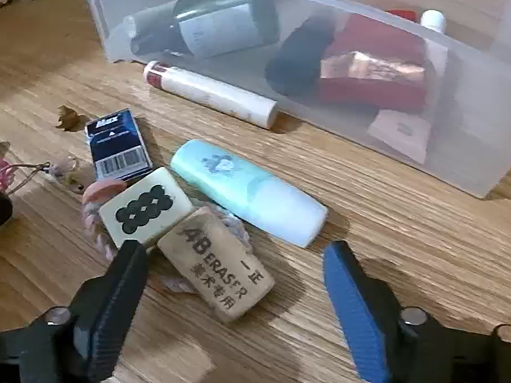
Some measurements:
<question>To centre the Max staple box seen at (119, 143) in a zoomed-in view, which direction should the image itself be dragged, right or left?</question>
<answer>right</answer>
<question>Which direction, left or right in the image, do you nudge the mahjong-tile keychain seen at (144, 208) to move it nearer the mint-green tube seen at (251, 191)?</question>
<answer>right</answer>
<question>If the goal is to get the mahjong-tile keychain seen at (144, 208) farther from the photo's vertical midline, should I tap its right or left side?</question>
<answer>right</answer>
<question>Seen from in front of a backlit sign showing this photo, does the mint-green tube seen at (251, 191) appear to the left or right of the red cap seen at (153, 73)?</question>
<answer>right</answer>
<question>Which of the mahjong-tile keychain seen at (144, 208) or the dark bottle seen at (217, 23) has the larger y coordinate if y increases upward in the image?</question>
<answer>the dark bottle</answer>
